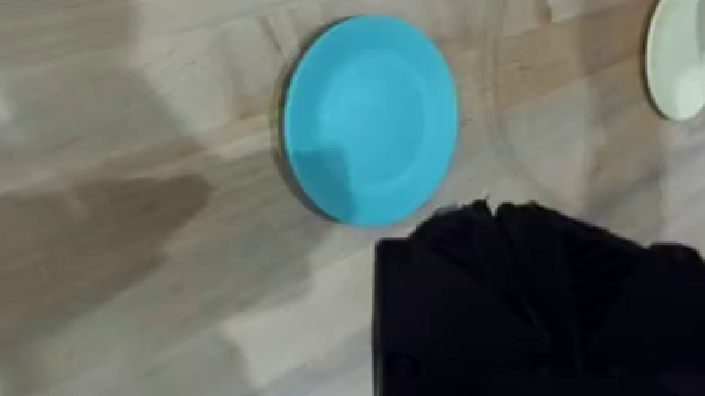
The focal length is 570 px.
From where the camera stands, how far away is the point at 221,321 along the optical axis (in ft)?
0.945

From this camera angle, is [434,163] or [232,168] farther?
[434,163]

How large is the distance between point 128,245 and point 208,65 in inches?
3.51

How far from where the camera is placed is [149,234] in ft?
0.860

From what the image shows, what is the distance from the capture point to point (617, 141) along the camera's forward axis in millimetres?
450

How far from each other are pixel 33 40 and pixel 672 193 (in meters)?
0.502

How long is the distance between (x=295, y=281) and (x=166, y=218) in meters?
0.078

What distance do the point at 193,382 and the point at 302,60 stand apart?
0.166 m

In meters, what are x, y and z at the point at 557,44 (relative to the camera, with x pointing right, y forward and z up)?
(0.143, 0.395, 0.107)

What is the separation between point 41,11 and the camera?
0.227 m

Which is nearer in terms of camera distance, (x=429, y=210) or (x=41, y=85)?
(x=41, y=85)

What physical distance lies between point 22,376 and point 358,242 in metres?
0.170

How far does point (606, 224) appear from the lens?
457mm

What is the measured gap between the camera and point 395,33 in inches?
12.21

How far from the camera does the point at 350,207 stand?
1.029 ft

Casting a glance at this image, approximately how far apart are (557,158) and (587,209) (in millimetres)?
58

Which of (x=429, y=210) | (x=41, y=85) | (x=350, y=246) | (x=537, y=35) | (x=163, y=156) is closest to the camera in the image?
(x=41, y=85)

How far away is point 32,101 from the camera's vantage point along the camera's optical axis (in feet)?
0.752

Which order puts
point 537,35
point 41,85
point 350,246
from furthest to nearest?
1. point 537,35
2. point 350,246
3. point 41,85

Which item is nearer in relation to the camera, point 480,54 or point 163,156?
point 163,156

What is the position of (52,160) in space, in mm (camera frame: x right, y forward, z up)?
(-122, 236, 16)

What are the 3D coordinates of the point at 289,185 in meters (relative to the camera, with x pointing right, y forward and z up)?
(-0.033, 0.297, 0.007)

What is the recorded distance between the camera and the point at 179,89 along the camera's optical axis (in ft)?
0.852
